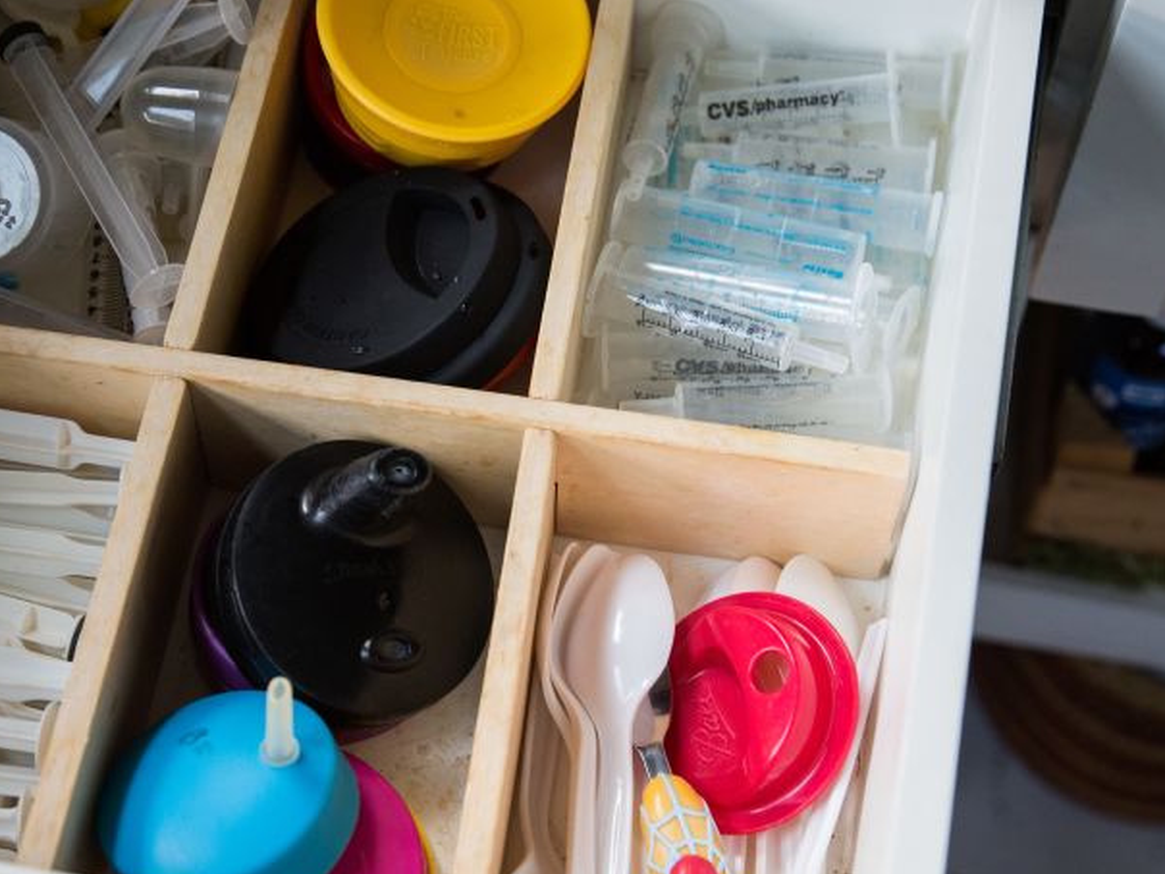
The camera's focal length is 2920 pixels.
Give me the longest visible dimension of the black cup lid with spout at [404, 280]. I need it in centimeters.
Approx. 9.7 centimetres.

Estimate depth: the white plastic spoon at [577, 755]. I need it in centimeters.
Approx. 87.1 centimetres.

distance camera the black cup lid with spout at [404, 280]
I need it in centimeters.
Approx. 91.3 centimetres.

